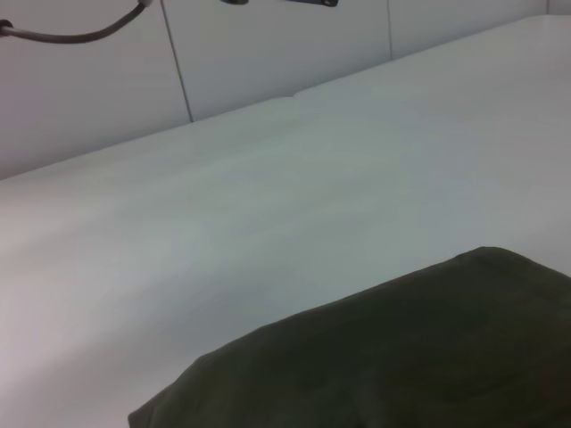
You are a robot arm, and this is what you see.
**Which one's further back, pixel (418, 360) or pixel (86, 284)?**
pixel (86, 284)

**What distance separates the shirt at (401, 358) from the camera? (Unit: inches) Just the number.**
11.0

**Compared with pixel (430, 369), is pixel (228, 240) closer to the camera?**
No

**Report the depth value at pixel (548, 100). (Unit: inches) Just the number.**
24.4

**Pixel (217, 379) is how far from the camera? (Unit: inches) Just the number.**
11.3

**Give me the range from the camera to pixel (505, 318). (Unit: inches) Just the number.**
11.6

